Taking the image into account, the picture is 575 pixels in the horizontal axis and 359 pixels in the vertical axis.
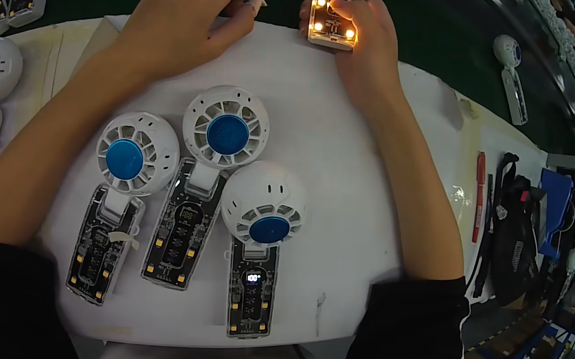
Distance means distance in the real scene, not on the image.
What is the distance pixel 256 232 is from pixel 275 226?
13 millimetres

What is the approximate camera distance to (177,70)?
179mm

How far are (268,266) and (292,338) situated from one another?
114 millimetres

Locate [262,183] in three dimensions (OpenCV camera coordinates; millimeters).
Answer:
(-16, 3, 173)

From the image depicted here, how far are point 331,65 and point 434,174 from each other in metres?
0.142

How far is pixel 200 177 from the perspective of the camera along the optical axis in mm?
198

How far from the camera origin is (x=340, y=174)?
0.882ft

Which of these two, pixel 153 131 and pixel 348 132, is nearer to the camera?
pixel 153 131

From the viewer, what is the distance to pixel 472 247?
36.5 cm

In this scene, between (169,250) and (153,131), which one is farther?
(169,250)

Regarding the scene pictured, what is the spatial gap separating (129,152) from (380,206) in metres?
0.249

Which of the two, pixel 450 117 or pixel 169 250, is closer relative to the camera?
pixel 169 250

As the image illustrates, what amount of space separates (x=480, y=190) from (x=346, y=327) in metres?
0.290

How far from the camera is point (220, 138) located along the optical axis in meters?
0.175

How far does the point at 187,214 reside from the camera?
0.196m

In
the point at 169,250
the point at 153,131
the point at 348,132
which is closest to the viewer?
the point at 153,131

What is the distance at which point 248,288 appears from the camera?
223 mm

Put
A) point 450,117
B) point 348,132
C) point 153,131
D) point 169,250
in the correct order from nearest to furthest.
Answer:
1. point 153,131
2. point 169,250
3. point 348,132
4. point 450,117

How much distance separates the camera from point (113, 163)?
152mm

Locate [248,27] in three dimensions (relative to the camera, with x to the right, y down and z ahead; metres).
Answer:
(-0.025, -0.119, 0.187)

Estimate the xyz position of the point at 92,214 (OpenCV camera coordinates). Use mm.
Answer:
(-151, 25, 172)

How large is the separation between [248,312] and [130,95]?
212 millimetres

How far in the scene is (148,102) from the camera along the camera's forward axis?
0.661 feet
